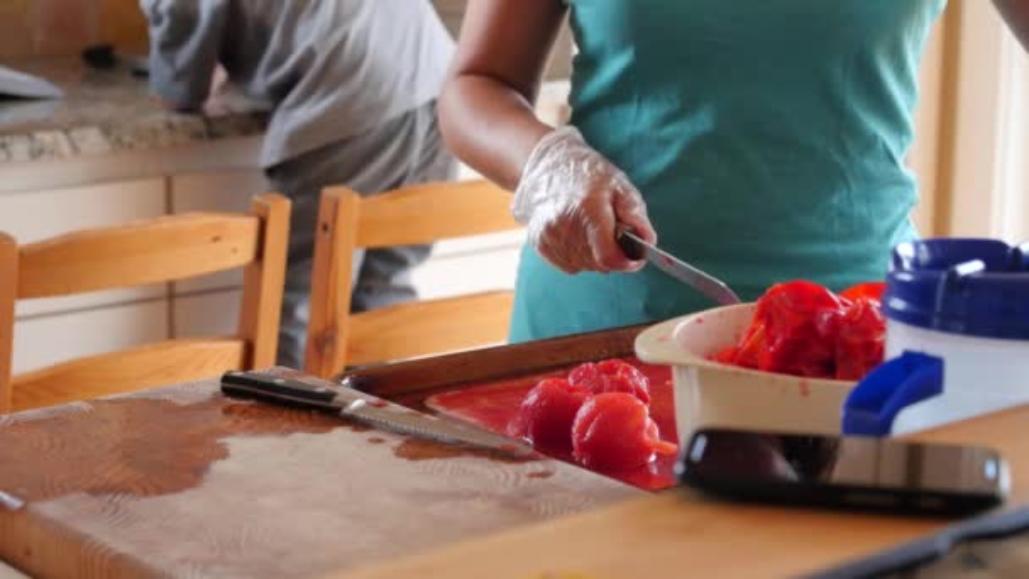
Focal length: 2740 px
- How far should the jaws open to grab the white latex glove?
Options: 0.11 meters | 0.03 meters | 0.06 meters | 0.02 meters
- 0.11 meters
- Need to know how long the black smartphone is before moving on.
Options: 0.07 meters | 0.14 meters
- 0.14 meters
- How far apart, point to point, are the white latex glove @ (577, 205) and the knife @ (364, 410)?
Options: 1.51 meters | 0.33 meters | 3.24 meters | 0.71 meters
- 0.33 meters
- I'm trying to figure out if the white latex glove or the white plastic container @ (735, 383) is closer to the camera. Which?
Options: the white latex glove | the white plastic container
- the white plastic container
